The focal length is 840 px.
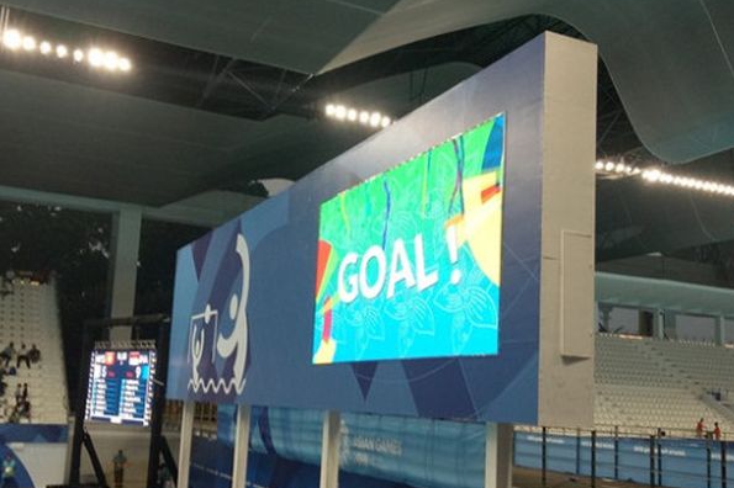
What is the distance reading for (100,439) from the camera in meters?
20.3

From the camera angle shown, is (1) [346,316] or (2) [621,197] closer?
(1) [346,316]

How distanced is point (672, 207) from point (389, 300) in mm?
19204

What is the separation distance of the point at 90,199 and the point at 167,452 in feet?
29.7

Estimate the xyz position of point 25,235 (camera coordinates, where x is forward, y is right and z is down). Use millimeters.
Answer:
(30861, -12488, -290)

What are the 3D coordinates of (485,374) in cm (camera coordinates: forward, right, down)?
(557, 79, 86)

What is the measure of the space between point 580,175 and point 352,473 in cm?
653

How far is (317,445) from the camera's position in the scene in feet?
39.1

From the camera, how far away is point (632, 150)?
1877cm

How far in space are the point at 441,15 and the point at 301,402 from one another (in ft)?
18.1

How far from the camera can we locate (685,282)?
108 ft

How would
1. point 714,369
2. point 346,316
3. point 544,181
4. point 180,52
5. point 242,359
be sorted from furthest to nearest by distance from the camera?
point 714,369, point 180,52, point 242,359, point 346,316, point 544,181

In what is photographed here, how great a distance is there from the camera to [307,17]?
10532mm

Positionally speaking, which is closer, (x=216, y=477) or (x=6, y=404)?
(x=216, y=477)

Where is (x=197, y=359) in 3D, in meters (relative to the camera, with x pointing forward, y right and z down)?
(12.75, -2.56, 1.75)

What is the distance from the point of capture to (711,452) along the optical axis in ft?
38.2

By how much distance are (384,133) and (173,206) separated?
18837mm

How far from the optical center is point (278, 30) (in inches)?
433

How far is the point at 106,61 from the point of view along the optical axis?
1345 centimetres

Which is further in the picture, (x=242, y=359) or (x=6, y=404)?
(x=6, y=404)

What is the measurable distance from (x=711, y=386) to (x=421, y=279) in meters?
26.8

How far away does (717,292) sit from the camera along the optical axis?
105 feet

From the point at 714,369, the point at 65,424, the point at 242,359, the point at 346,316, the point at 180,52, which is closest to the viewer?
the point at 346,316
